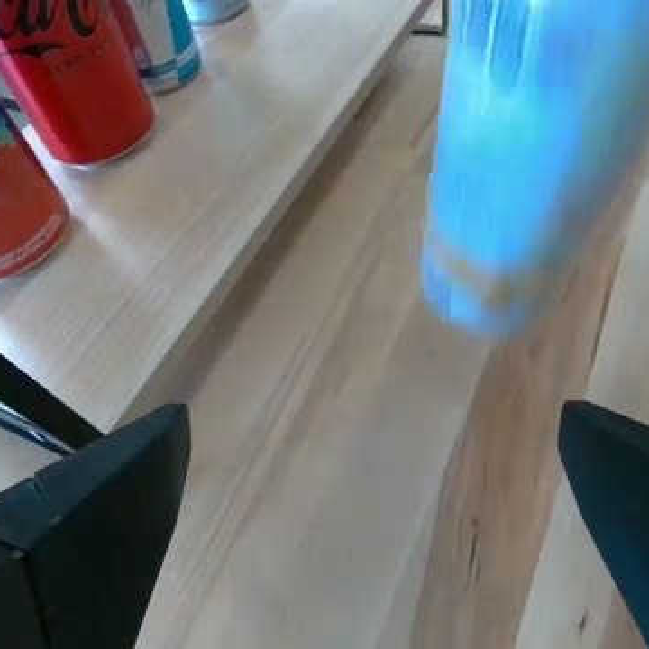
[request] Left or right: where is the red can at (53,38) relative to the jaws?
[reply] Left!
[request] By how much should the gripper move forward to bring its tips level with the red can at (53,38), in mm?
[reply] 205 mm or so.
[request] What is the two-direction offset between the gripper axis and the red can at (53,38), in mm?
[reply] Move the gripper 139 mm to the left and 91 mm up.
